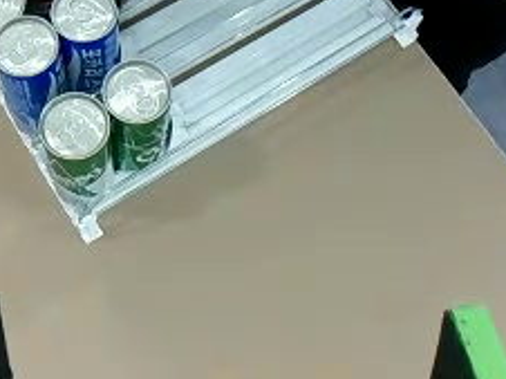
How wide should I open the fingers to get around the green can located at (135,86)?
About 1.6 inches across.
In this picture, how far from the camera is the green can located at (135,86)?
Roughly 23.3 inches from the viewpoint.
